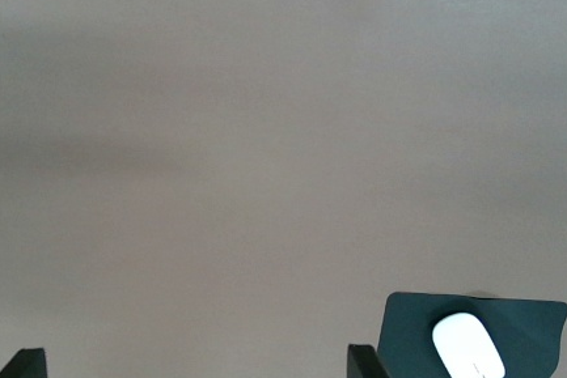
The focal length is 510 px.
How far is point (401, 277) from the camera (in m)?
0.55
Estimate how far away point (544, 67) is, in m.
0.47
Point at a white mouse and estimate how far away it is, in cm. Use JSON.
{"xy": [465, 347], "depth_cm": 54.9}
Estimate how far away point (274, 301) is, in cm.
55.5
